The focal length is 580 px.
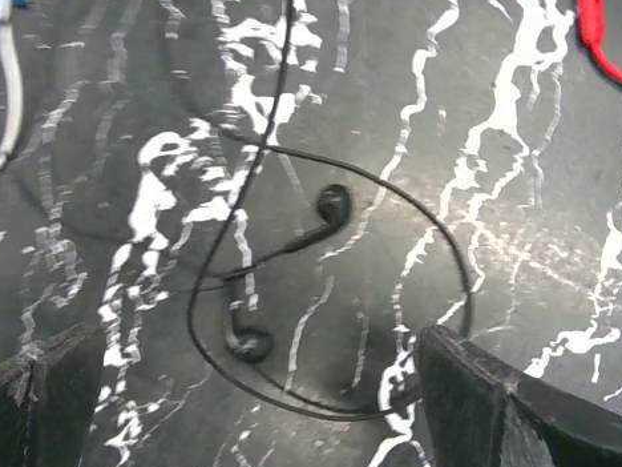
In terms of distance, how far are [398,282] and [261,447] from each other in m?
0.094

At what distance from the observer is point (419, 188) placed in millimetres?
248

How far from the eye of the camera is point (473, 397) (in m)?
0.106

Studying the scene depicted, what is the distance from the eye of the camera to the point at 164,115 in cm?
26.8

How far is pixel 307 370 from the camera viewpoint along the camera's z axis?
249mm

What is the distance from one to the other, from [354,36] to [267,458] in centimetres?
18.9

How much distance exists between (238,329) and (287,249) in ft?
0.137

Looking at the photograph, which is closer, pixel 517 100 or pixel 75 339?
pixel 75 339

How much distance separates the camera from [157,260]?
0.263m

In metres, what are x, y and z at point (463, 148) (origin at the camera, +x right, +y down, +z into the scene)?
(0.064, -0.035, 0.247)

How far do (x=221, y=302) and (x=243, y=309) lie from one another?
11 millimetres

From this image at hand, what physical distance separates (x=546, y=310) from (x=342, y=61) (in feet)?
0.447

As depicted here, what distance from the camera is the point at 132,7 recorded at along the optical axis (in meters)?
0.274

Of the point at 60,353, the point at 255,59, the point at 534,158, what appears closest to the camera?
the point at 60,353

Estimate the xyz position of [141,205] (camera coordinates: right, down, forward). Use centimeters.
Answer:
(-7.9, -1.3, 26.6)

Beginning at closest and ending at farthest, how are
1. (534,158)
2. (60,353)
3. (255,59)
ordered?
(60,353) → (534,158) → (255,59)

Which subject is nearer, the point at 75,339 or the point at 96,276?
the point at 75,339

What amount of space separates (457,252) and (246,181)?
9.7 cm

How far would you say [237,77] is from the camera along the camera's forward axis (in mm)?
264

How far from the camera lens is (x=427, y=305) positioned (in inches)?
9.60

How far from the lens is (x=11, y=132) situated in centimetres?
27.8

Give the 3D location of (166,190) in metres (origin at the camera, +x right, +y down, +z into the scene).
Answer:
(-0.066, -0.019, 0.265)

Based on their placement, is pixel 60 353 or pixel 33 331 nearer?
pixel 60 353
